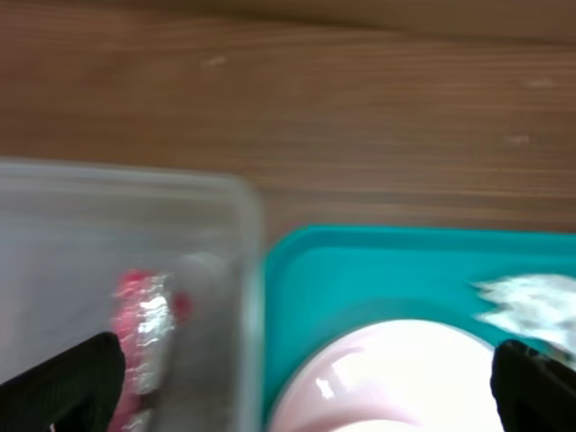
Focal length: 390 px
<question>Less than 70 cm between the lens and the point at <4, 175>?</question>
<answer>yes</answer>
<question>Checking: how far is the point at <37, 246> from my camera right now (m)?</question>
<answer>0.283 m</answer>
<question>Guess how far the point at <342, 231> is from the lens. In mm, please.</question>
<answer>282 mm</answer>
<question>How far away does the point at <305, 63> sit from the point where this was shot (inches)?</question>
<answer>13.2 in</answer>
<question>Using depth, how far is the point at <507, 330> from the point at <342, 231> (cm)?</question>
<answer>13.7 cm</answer>
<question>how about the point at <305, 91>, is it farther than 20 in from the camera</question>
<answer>no</answer>
